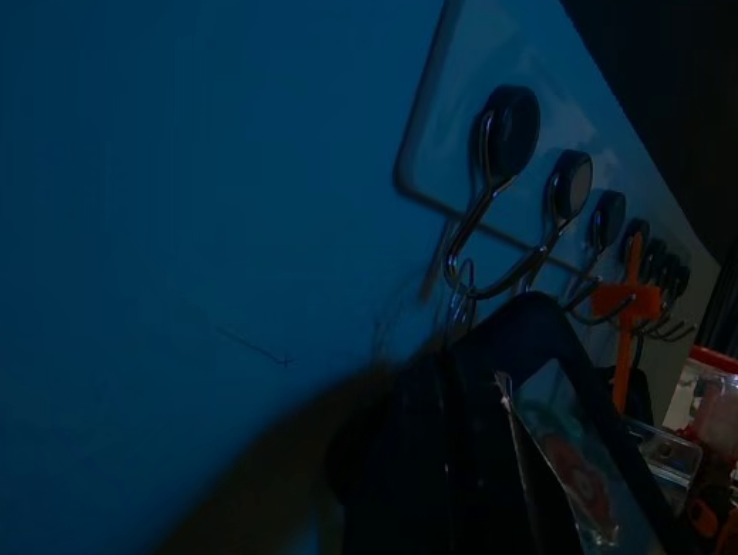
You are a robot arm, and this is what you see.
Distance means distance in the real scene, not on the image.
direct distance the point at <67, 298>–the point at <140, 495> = 0.031 metres
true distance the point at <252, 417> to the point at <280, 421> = 0.007 metres
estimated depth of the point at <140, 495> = 0.079 metres
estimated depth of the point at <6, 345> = 0.063 metres
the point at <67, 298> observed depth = 0.066 metres
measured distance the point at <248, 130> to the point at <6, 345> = 0.038 metres
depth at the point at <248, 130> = 0.076 metres
